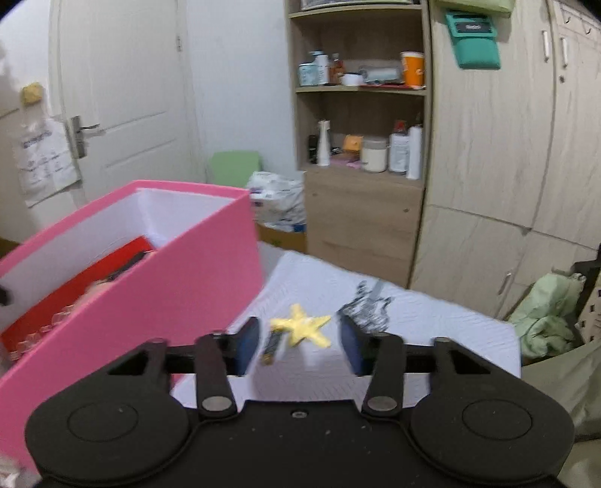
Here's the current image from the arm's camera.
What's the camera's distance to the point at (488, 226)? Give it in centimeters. 74.0
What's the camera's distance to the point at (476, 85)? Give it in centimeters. 54.7
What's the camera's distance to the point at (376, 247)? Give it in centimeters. 102.6
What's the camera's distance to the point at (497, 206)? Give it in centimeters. 69.5
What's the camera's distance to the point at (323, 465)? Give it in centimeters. 4.0
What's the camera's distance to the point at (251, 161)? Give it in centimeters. 146.6
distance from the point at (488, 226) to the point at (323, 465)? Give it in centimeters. 93.6
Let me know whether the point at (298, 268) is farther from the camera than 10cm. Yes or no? yes
